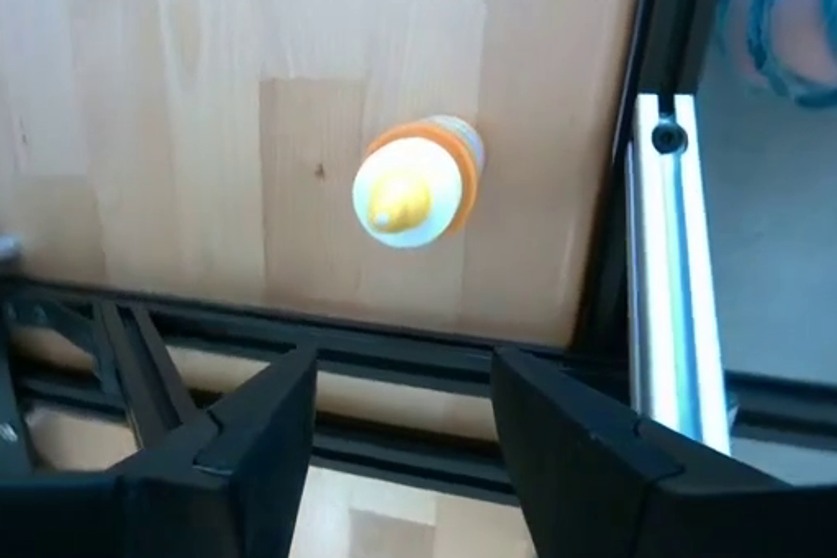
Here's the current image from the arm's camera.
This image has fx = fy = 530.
fingertips to the small bottle at (416,182), forward component along the gripper's pointing direction only? Roughly is fine. -> about 3 cm
what in-plane offset gets the end effector aligned with the small bottle at (416,182) in the wrist cam view
Roughly is fine. -> right 1 cm, then up 3 cm
